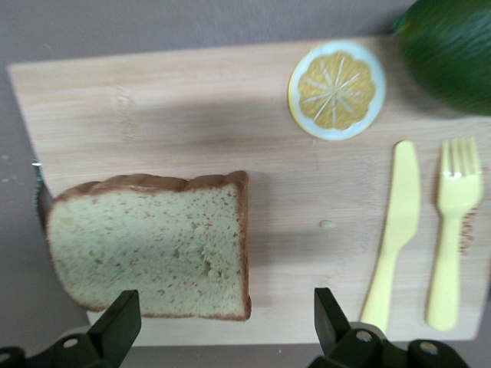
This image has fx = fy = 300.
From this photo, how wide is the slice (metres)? 0.143
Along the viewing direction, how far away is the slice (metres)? 0.212
